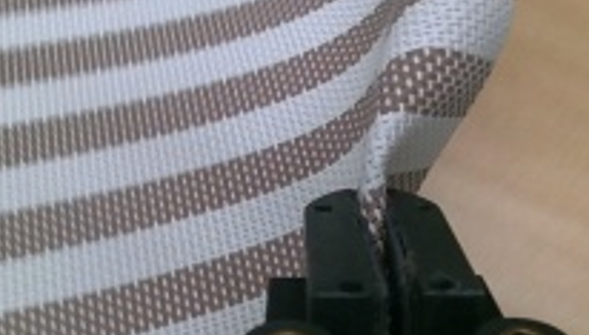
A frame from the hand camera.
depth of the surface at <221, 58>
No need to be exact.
18 centimetres.
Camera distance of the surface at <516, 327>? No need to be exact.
7 centimetres.
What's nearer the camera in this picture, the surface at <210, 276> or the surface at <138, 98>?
The surface at <210, 276>.
